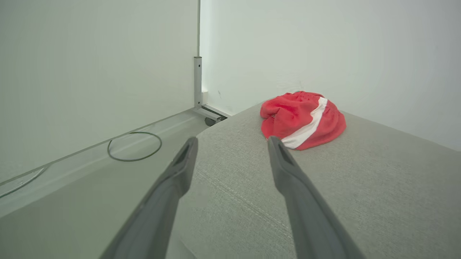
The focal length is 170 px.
Measure the width of the garment @ <302, 118> from the image. A rough figure will do. 12 centimeters
